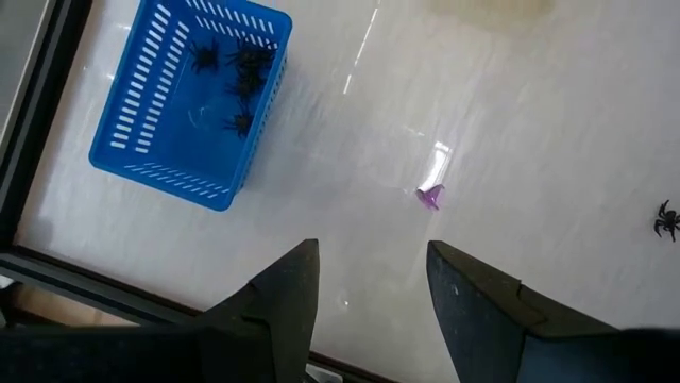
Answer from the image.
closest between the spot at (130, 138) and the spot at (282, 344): the spot at (282, 344)
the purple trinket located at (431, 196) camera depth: 0.303 metres
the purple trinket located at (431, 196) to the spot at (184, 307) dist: 0.243 metres
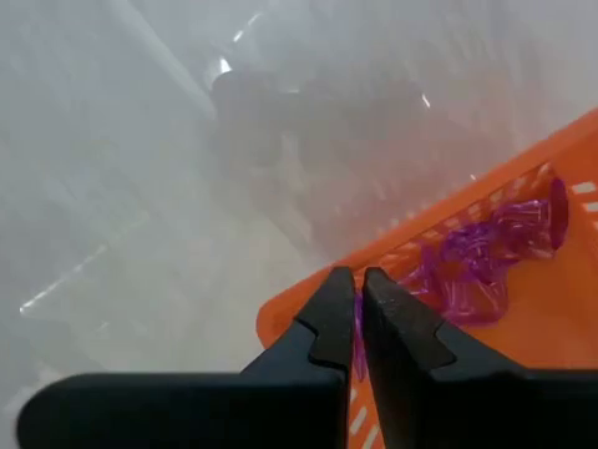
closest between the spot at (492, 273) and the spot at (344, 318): the spot at (344, 318)
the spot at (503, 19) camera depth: 0.117 metres
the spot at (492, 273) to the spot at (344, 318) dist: 0.096 metres
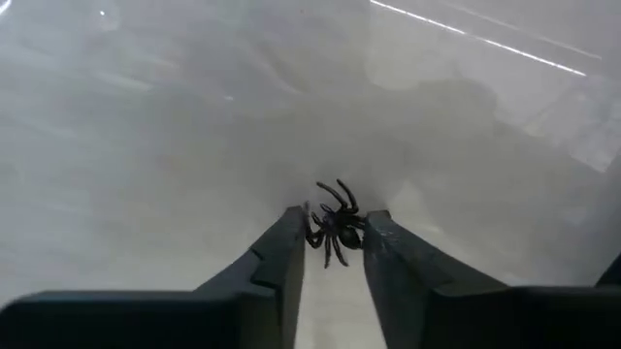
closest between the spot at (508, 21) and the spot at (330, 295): the spot at (508, 21)
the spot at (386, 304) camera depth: 0.084 metres
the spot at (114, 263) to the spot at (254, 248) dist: 0.045 metres
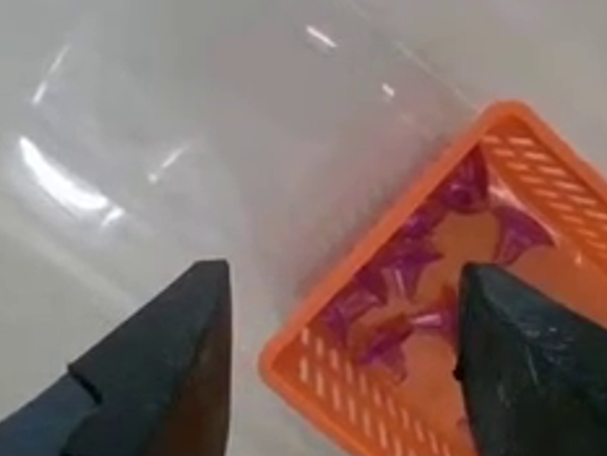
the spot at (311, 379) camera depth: 0.281 metres
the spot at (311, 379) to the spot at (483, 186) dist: 0.093 metres
